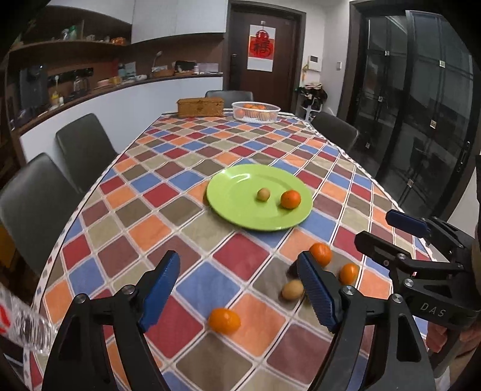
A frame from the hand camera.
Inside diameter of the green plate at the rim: 0.196 metres
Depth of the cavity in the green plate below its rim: 0.016 metres
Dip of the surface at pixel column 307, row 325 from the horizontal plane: 0 degrees
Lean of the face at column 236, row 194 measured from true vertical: 86 degrees
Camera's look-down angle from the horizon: 37 degrees
